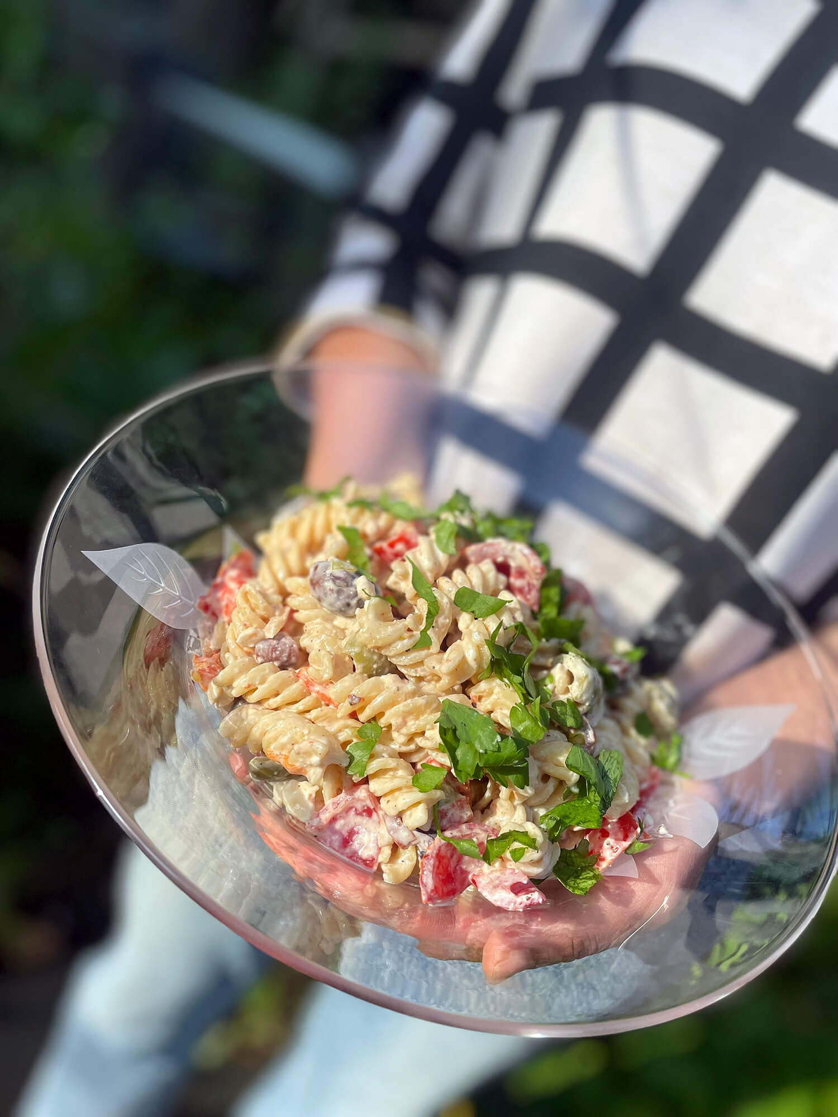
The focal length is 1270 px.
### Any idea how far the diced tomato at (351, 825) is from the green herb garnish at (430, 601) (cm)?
7.7 centimetres.

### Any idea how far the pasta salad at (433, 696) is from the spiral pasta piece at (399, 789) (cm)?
3.4 centimetres.

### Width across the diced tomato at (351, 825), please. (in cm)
2.1 centimetres.

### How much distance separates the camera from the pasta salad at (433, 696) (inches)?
16.3 inches.

